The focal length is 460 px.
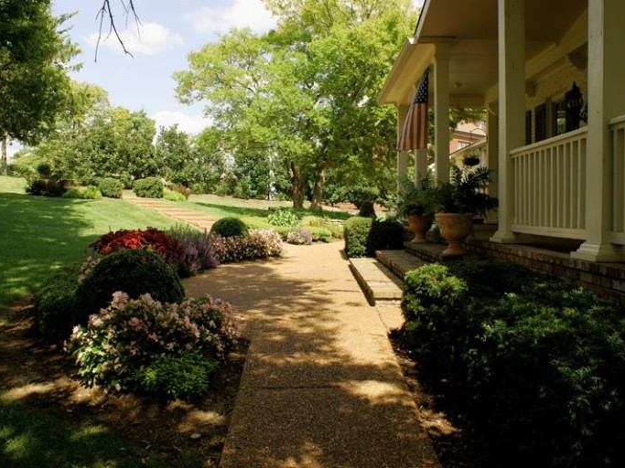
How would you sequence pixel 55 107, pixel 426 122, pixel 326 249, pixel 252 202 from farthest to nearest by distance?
pixel 252 202
pixel 55 107
pixel 326 249
pixel 426 122

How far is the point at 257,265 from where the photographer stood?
10.3 meters

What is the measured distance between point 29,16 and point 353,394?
15.6m

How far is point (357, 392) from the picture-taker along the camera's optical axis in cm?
323

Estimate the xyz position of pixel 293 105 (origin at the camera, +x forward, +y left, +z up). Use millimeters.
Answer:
(20861, 878, 5864)

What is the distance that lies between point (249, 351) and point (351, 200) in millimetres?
32840

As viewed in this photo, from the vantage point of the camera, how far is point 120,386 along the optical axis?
130 inches

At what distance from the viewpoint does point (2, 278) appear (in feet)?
21.9

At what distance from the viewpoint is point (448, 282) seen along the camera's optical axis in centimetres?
341

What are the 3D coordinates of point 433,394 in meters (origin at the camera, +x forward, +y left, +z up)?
(3.32, -0.88, -1.17)

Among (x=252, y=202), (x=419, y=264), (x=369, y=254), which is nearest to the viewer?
(x=419, y=264)

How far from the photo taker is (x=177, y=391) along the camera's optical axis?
10.4 ft

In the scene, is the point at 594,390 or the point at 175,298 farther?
the point at 175,298

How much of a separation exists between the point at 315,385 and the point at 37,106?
16.7m

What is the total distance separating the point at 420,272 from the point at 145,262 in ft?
8.36

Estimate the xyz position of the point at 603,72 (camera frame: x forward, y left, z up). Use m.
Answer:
(3.26, -2.08, 1.15)

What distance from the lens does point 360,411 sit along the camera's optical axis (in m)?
2.94

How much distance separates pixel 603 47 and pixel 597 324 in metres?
2.22

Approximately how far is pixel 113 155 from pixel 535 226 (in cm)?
3160

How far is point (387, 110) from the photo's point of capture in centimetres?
2067

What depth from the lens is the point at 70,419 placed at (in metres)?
2.96

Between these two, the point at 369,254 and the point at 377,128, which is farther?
the point at 377,128
